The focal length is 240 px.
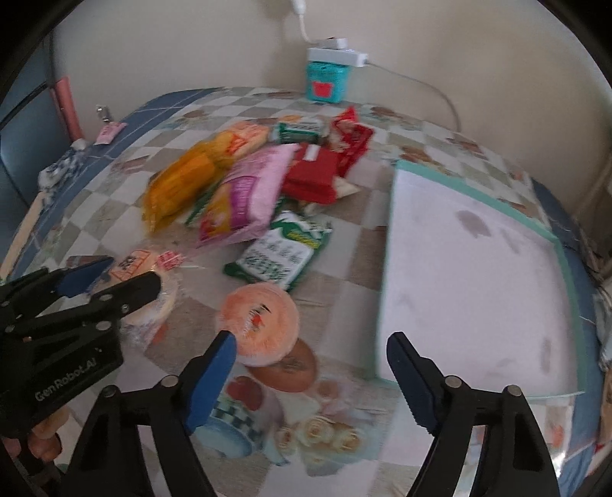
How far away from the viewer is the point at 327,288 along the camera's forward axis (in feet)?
0.597

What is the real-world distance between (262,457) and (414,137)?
1.563 ft

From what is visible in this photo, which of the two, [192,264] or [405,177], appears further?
[405,177]

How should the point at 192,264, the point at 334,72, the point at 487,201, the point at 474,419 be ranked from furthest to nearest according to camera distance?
the point at 334,72 > the point at 487,201 > the point at 192,264 > the point at 474,419

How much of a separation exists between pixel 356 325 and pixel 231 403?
105 millimetres

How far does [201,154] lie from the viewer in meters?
0.196

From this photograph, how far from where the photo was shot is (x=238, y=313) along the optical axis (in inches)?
5.05

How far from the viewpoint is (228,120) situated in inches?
13.29

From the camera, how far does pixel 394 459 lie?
0.113m

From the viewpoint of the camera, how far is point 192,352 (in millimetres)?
147

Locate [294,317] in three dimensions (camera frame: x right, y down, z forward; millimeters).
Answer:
(-9, 27, 130)

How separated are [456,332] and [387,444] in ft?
0.345

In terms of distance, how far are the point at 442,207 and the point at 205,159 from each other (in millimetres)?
265

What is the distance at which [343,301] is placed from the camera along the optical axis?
6.97 inches

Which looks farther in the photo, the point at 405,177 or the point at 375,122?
the point at 375,122

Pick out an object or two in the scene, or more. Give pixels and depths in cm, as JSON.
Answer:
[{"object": "teal-rimmed white tray", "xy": [478, 268], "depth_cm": 19.8}, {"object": "orange jelly cup", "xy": [260, 321], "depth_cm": 12.7}]

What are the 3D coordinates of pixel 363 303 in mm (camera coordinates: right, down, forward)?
(41, 26, 177)

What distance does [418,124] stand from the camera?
379 mm
